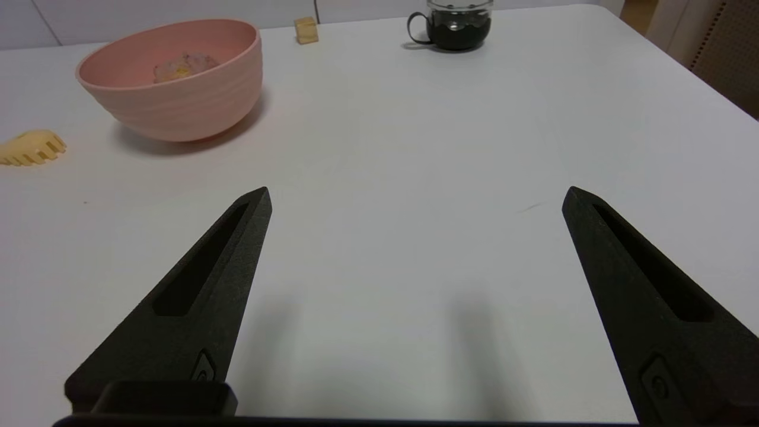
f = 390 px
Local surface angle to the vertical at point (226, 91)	21°
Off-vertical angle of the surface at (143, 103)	16°
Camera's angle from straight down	47°
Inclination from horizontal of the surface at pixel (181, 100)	70°
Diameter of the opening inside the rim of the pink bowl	0.145 m
